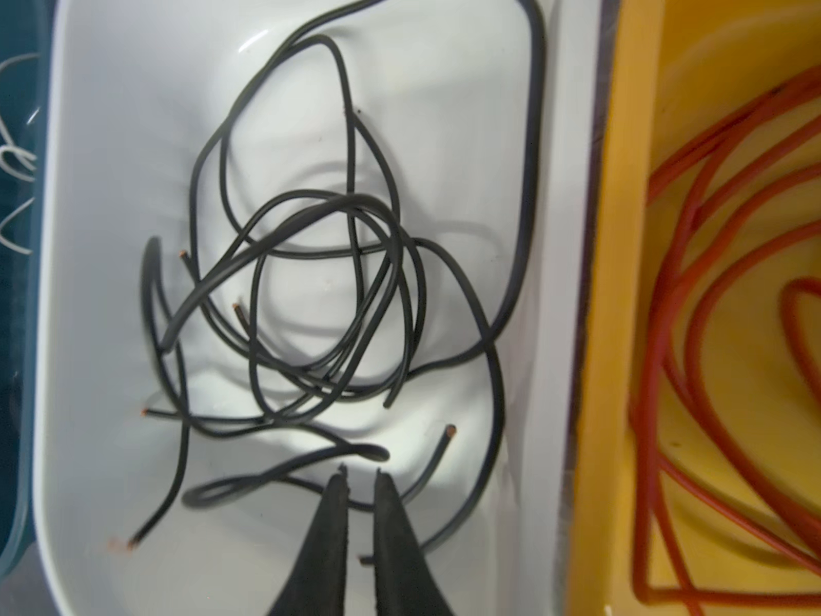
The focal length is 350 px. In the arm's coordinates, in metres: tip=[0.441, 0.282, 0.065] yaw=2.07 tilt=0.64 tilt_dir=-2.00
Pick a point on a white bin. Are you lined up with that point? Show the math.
White bin: pixel (153, 65)
Where the gripper would land, going straight down: (401, 437)
Error right in the image ~ -0.091 m
Error up in the image ~ 0.138 m
Image right, in the arm's axes = (cos(yaw), sin(yaw)) = (cos(2.07), sin(2.07)) = (-0.479, 0.878)
Image up, in the arm's axes = (-sin(yaw), cos(yaw)) = (-0.878, -0.479)
Move = error right * image right + error up * image up = -0.091 * (-0.479, 0.878) + 0.138 * (-0.878, -0.479) = (-0.078, -0.146) m
Target = tip + move = (0.441, 0.282) + (-0.078, -0.146) = (0.363, 0.136) m
Length of the move = sqrt((-0.078)**2 + (-0.146)**2) = 0.166 m
Lined up (within 0.02 m)? 0.166 >= 0.02, so no
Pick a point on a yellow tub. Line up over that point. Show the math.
Yellow tub: pixel (700, 54)
Where the gripper would land, going straight down: (401, 437)
Error right in the image ~ 0.091 m
Error up in the image ~ 0.114 m
Image right, in the arm's axes = (cos(yaw), sin(yaw)) = (cos(2.07), sin(2.07)) = (-0.479, 0.878)
Image up, in the arm's axes = (-sin(yaw), cos(yaw)) = (-0.878, -0.479)
Move = error right * image right + error up * image up = 0.091 * (-0.479, 0.878) + 0.114 * (-0.878, -0.479) = (-0.144, 0.025) m
Target = tip + move = (0.441, 0.282) + (-0.144, 0.025) = (0.297, 0.307) m
Length of the move = sqrt((-0.144)**2 + 0.025**2) = 0.146 m
Already lined up (within 0.02 m)? 0.146 >= 0.02, so no
